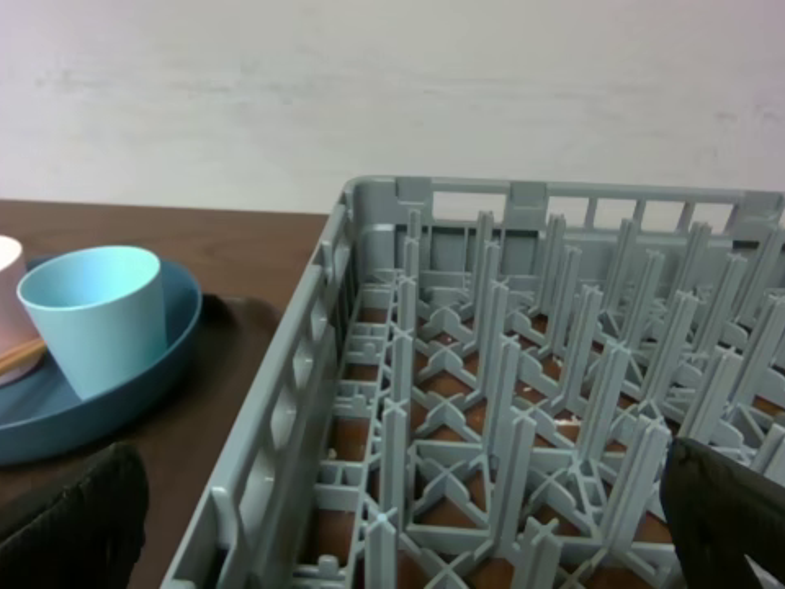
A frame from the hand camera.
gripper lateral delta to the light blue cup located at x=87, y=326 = 16.6 centimetres left
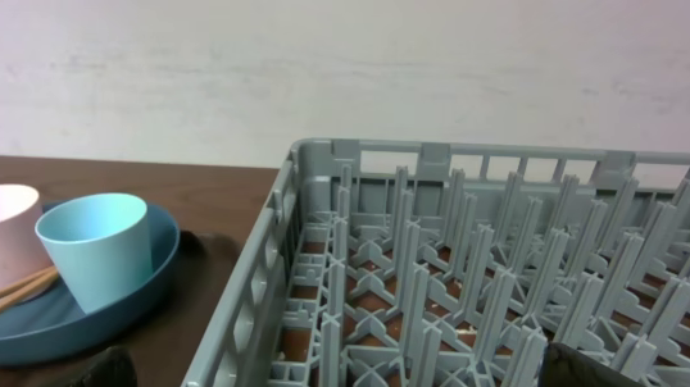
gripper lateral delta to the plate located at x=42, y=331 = 18.7 centimetres left
